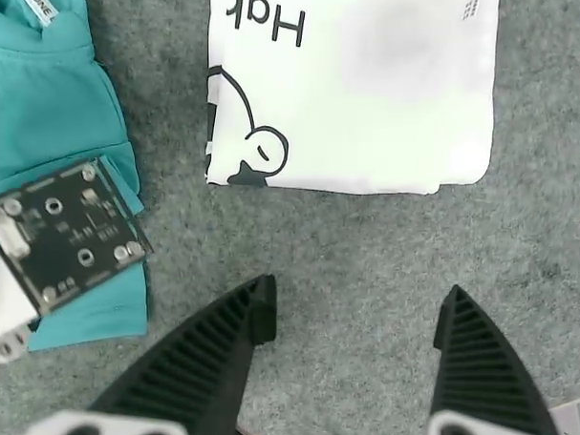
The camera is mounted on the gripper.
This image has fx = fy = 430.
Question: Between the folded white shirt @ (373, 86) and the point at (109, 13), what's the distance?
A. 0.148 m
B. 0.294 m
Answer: A.

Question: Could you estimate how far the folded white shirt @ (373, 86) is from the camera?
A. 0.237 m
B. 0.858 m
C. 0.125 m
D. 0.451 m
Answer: A.

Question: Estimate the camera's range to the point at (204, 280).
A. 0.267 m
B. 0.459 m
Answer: A.

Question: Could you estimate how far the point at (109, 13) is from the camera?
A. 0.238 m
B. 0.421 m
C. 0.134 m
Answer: A.

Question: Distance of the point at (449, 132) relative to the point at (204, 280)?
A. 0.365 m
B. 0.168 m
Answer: B.

